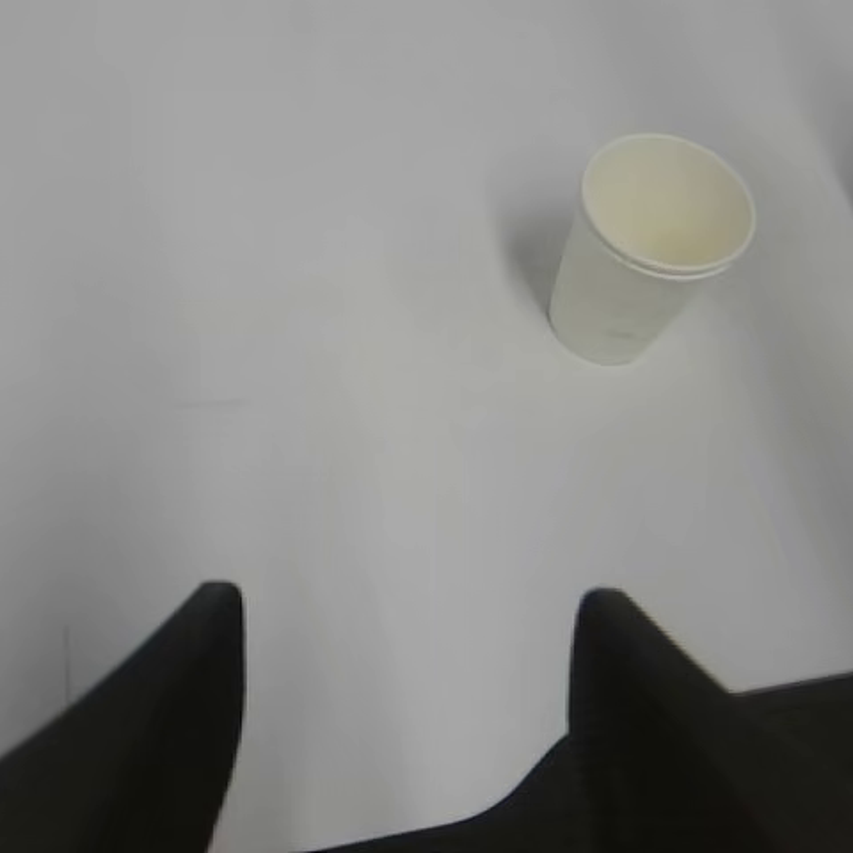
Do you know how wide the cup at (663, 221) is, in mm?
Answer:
Edge to edge, the cup at (663, 221) spans 60 mm.
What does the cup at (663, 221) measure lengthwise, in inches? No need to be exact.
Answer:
In real life, the cup at (663, 221) is about 4 in long.
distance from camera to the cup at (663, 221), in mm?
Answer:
The camera is separated from the cup at (663, 221) by 371 mm.
